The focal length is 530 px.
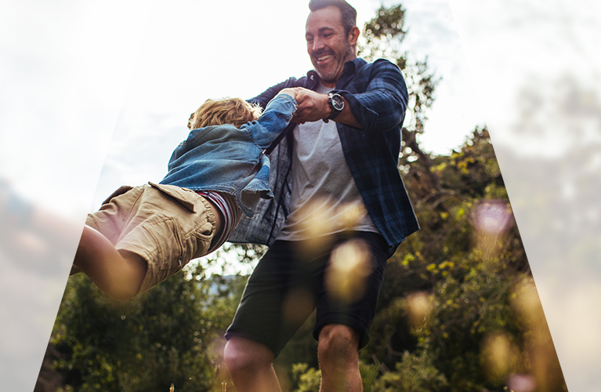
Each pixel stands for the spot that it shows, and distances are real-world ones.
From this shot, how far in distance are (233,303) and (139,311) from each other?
5.67 ft

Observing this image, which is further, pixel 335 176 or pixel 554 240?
pixel 335 176

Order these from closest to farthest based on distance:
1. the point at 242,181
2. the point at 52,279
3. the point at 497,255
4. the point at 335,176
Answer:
the point at 52,279 < the point at 242,181 < the point at 335,176 < the point at 497,255

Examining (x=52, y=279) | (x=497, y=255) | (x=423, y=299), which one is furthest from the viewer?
(x=423, y=299)

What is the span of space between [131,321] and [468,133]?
5.08m

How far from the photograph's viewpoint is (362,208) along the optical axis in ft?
6.45

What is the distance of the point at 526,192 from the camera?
1.38 m

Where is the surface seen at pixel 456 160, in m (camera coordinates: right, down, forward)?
(2.16, -0.49, 7.39)

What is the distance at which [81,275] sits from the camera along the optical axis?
7426mm

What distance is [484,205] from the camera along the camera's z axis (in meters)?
6.65

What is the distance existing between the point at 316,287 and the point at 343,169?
1.61 feet

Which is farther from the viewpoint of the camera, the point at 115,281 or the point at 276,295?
the point at 276,295

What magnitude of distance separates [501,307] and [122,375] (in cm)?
482

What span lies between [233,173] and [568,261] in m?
0.96

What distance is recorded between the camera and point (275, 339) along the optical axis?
1.84m

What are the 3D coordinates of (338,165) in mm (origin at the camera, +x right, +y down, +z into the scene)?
(147, -121, 2088)

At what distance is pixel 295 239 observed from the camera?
6.64ft

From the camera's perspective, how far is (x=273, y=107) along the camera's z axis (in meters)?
1.70

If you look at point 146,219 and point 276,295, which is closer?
point 146,219

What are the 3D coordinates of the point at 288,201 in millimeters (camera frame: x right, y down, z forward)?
(-48, 21, 2186)

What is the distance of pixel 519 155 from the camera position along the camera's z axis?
140 centimetres

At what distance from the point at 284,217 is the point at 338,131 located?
0.41m

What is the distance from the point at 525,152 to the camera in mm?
1386
